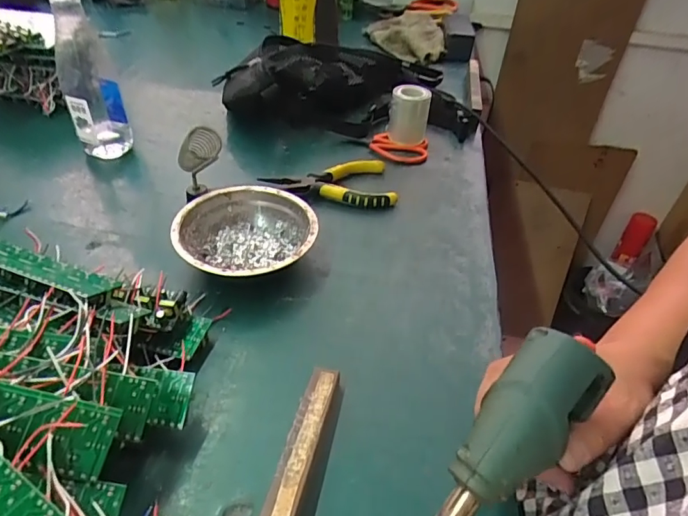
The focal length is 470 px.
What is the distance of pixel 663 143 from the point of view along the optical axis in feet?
3.382

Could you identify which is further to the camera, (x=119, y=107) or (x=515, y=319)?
(x=515, y=319)

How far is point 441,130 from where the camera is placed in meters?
0.611

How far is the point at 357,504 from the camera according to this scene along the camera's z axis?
294 mm

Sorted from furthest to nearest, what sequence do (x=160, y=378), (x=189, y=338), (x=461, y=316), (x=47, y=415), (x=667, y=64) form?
1. (x=667, y=64)
2. (x=461, y=316)
3. (x=189, y=338)
4. (x=160, y=378)
5. (x=47, y=415)

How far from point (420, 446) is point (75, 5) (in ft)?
1.755

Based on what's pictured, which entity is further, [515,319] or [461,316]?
[515,319]

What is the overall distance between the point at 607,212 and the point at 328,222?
2.946ft

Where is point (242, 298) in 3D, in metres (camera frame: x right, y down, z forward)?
(-0.091, 0.036, 0.421)

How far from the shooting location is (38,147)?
596 mm

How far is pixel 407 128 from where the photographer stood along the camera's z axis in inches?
22.78

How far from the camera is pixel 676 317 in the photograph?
0.303 metres

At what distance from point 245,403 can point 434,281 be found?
0.672 ft

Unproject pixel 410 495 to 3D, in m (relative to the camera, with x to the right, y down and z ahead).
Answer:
(0.042, 0.151, 0.298)

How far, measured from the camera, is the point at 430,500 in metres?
0.295

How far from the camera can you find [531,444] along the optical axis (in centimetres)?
21.2

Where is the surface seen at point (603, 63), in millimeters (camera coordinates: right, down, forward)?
(486, -365, 879)

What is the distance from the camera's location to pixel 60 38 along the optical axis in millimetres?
491

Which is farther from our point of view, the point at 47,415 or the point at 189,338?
the point at 189,338

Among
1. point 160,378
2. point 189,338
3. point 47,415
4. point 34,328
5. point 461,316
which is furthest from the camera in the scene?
point 461,316

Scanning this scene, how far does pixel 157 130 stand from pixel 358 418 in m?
0.493

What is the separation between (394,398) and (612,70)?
88.7cm

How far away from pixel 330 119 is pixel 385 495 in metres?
0.447
